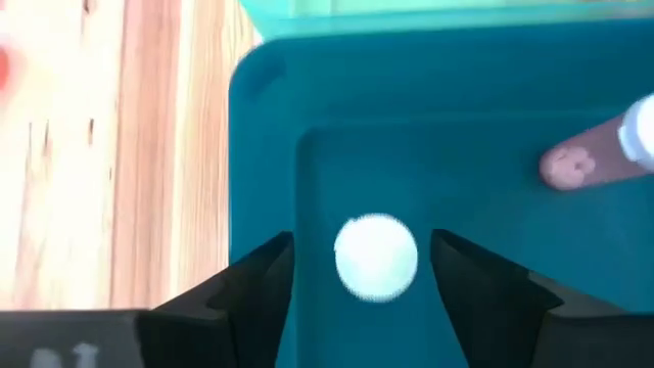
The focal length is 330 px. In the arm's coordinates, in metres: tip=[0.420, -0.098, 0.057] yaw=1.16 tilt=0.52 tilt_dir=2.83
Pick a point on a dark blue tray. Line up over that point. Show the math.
Dark blue tray: pixel (401, 124)
Going straight down, the gripper lands at: (360, 244)
Error right in the picture ≈ 0.024 m
Error up in the picture ≈ 0.061 m
Picture right, in the arm's axes = (cos(yaw), sin(yaw)) = (cos(1.16), sin(1.16)) = (0.399, 0.917)
Picture up, in the arm's axes = (-sin(yaw), cos(yaw)) = (-0.917, 0.399)
Move = error right × picture right + error up × picture up = 0.024 × (0.399, 0.917) + 0.061 × (-0.917, 0.399) = (-0.046, 0.046) m
New position = tip + move = (0.420, -0.098) + (-0.046, 0.046) = (0.374, -0.052) m
Length of the move = √((-0.046)² + 0.046²) = 0.065 m
Already lined up (within 0.02 m)? 0.065 ≥ 0.02, so no
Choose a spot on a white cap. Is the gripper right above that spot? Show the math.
White cap: pixel (375, 250)
Going straight down, the gripper lands at: (360, 244)
Error right in the picture ≈ 0.004 m
Error up in the picture ≈ -0.002 m
Picture right, in the arm's axes = (cos(yaw), sin(yaw)) = (cos(1.16), sin(1.16)) = (0.399, 0.917)
Picture up, in the arm's axes = (-sin(yaw), cos(yaw)) = (-0.917, 0.399)
Move = error right × picture right + error up × picture up = 0.004 × (0.399, 0.917) + (-0.002) × (-0.917, 0.399) = (0.003, 0.003) m
New position = tip + move = (0.420, -0.098) + (0.003, 0.003) = (0.423, -0.095) m
Length of the move = √(0.003² + 0.003²) = 0.004 m
Lined up (within 0.02 m)? 0.004 < 0.02, so yes
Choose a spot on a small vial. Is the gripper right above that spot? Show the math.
Small vial: pixel (605, 156)
Going straight down, the gripper lands at: (360, 244)
Error right in the picture ≈ 0.089 m
Error up in the picture ≈ 0.030 m
Picture right, in the arm's axes = (cos(yaw), sin(yaw)) = (cos(1.16), sin(1.16)) = (0.399, 0.917)
Picture up, in the arm's axes = (-sin(yaw), cos(yaw)) = (-0.917, 0.399)
Move = error right × picture right + error up × picture up = 0.089 × (0.399, 0.917) + 0.030 × (-0.917, 0.399) = (0.008, 0.094) m
New position = tip + move = (0.420, -0.098) + (0.008, 0.094) = (0.428, -0.004) m
Length of the move = √(0.008² + 0.094²) = 0.094 m
Lined up (within 0.02 m)? 0.094 ≥ 0.02, so no
